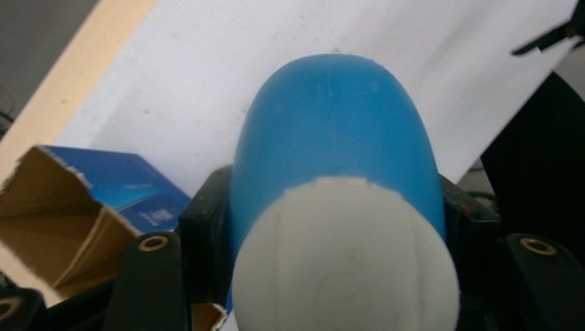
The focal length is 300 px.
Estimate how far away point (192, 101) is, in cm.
43.8
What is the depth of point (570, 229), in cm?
41.1
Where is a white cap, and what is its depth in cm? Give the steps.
Pixel: (344, 264)
Opposite edges: (239, 254), (449, 254)
Span in pixels = 449 − 239 = 210 px
True span ≈ 4.0 cm
Distance = focal length × true span / span in pixels = 300 × 4.0 / 210 = 5.7 cm
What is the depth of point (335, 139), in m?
0.063
